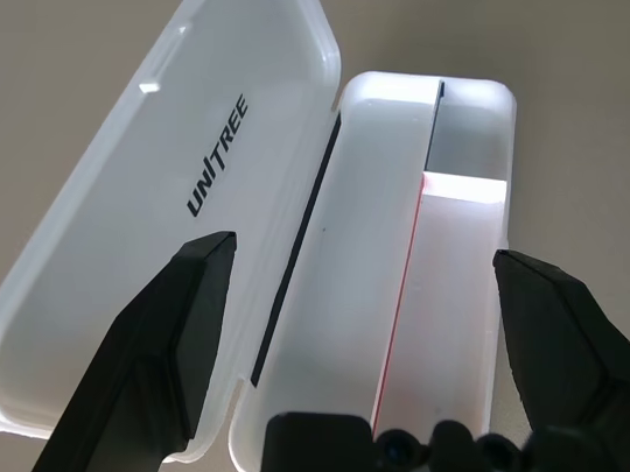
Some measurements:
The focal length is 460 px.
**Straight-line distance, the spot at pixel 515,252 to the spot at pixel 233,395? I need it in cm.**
Roughly 11.6 centimeters.

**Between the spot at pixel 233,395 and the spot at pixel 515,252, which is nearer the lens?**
The spot at pixel 515,252.

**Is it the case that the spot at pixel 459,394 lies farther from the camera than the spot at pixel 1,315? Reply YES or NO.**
YES.

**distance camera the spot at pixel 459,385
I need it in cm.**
Roughly 16.9 centimeters.

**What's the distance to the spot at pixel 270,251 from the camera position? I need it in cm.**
Roughly 19.6 centimeters.

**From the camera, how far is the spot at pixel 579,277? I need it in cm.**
Roughly 18.4 centimeters.

